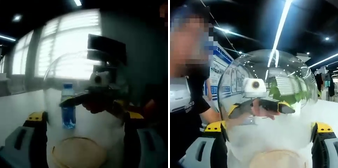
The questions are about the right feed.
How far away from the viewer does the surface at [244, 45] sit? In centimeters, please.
About 306.9 cm from the camera.
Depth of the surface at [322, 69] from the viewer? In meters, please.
Maybe 3.054 m.
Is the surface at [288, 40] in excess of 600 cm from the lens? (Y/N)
N.
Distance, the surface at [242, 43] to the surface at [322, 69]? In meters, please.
I get 4.571 m.
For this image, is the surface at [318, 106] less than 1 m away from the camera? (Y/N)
Y.
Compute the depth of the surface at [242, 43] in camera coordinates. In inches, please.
The depth is 114.8 in.
